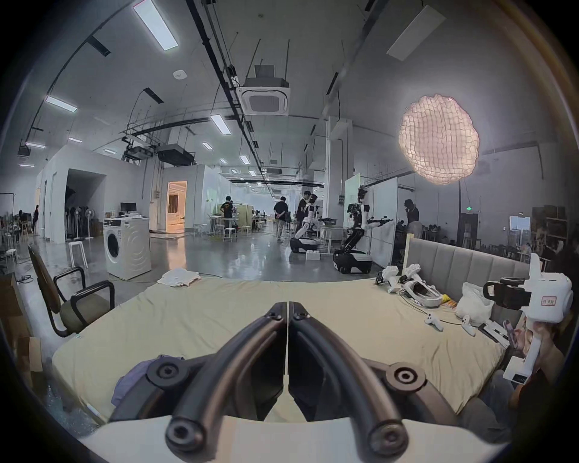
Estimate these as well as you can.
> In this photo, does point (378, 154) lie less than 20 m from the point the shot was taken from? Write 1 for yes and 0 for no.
1
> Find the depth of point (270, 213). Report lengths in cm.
753.0 cm
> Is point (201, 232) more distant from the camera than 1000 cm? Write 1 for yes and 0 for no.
0
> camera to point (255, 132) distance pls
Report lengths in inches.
276.2 in
